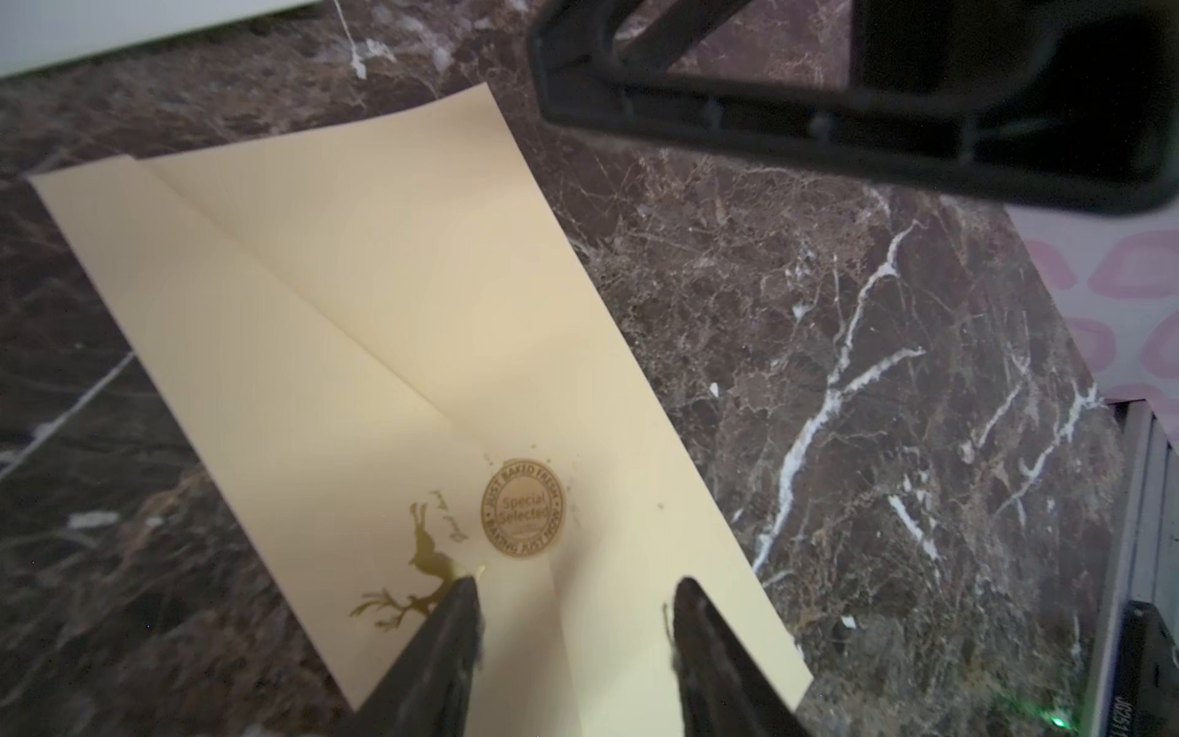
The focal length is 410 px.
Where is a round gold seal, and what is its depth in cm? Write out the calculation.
Location: (522, 515)
Opposite edges: (482, 501), (563, 515)
Span in the image = √((563 − 482)² + (515 − 501)²) = 82 px
True span ≈ 2.4 cm
Distance from the camera = focal length × true span / span in the image = 410 × 2.4 / 82 = 12.0 cm
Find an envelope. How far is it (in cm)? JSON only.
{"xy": [346, 287], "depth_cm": 10.7}
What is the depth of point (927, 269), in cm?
25.0
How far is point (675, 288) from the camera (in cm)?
15.8
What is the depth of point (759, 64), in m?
0.216
